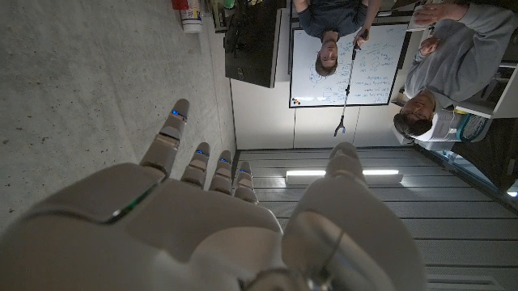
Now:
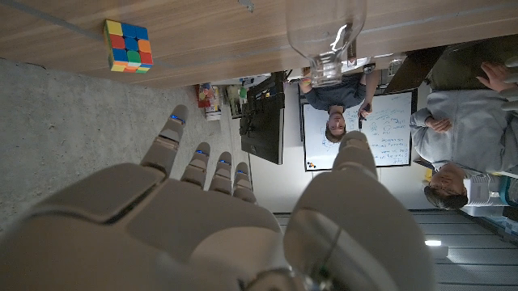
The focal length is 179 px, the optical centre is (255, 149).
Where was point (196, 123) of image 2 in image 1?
[171, 32]
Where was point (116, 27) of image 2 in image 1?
out of view
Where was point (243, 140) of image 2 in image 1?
[227, 63]
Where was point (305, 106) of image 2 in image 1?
[296, 32]
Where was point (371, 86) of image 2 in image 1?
[372, 8]
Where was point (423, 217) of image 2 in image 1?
[387, 153]
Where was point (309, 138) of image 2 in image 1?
[296, 74]
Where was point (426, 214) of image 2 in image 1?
[389, 150]
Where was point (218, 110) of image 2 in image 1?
[198, 18]
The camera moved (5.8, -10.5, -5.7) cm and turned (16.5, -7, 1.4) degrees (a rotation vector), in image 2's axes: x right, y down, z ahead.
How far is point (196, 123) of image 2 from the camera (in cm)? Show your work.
Match in image 1: (171, 32)
Lens distortion: small, but non-square pixels can throw off triangulation
Estimated depth ≈ 113.3 cm
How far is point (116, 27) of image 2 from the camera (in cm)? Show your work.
Match in image 1: out of view, so can't triangulate
Estimated depth ≈ 27.4 cm
